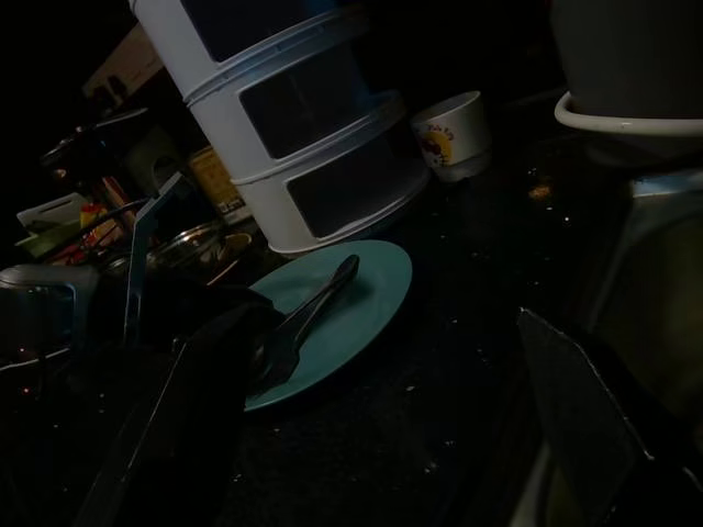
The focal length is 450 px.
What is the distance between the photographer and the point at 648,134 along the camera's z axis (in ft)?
1.071

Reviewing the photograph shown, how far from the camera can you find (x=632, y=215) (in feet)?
1.161

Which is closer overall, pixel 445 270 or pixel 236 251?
pixel 445 270

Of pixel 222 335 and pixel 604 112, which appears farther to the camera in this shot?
pixel 604 112

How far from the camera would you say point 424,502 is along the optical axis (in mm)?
191

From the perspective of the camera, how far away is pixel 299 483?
228 mm

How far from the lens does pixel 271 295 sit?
444mm

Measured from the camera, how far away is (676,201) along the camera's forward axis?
0.344 meters

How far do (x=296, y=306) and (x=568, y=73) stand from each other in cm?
31.4

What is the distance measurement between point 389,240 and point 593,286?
0.665 ft

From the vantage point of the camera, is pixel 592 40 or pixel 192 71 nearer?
pixel 592 40

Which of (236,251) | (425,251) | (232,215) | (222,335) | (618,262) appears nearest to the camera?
(222,335)

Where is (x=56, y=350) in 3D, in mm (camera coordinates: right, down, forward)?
(-203, 66, 301)

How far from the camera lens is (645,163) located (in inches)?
14.05

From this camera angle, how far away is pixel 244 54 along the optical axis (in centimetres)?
42.2

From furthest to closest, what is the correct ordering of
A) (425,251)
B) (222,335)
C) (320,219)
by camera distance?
(320,219) → (425,251) → (222,335)

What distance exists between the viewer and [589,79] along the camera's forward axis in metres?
0.355

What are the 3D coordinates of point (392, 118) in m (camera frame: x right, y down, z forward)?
(0.044, -0.148, 0.478)

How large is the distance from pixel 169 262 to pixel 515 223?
47.3 centimetres

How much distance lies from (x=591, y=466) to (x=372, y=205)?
436mm

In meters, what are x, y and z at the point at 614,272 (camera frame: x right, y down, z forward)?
(0.187, 0.013, 0.312)

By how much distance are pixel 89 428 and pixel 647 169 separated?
53.2 cm

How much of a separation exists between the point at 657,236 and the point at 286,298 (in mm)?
314
